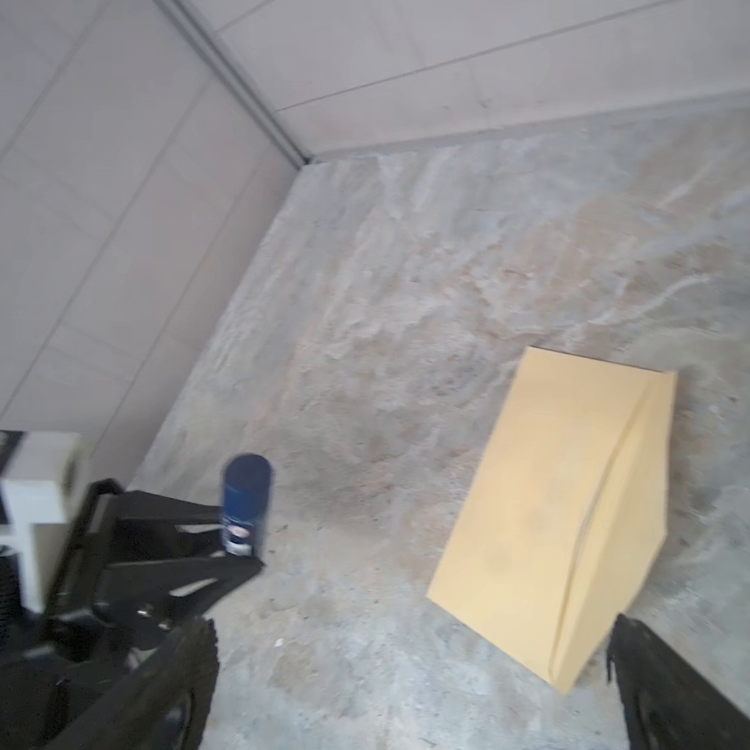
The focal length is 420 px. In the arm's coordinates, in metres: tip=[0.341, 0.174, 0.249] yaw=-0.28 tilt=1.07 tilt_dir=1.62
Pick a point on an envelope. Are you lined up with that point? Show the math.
Envelope: at (559, 532)
Spot straight below the gripper: (591, 650)
Error right in the picture ≈ -0.007 m
Error up in the picture ≈ 0.072 m
Picture right, in the arm's axes = (cos(yaw), sin(yaw)) = (cos(-0.28), sin(-0.28)) = (0.961, -0.276)
Picture up, in the arm's axes = (-sin(yaw), cos(yaw)) = (0.276, 0.961)
Move = error right · picture right + error up · picture up = -0.007 · (0.961, -0.276) + 0.072 · (0.276, 0.961) = (0.013, 0.071) m
New position = tip + move = (0.341, 0.174) + (0.013, 0.071) = (0.354, 0.245) m
Length of the move = √(0.013² + 0.071²) = 0.072 m
Lined up (within 0.02 m)? 0.072 ≥ 0.02, so no
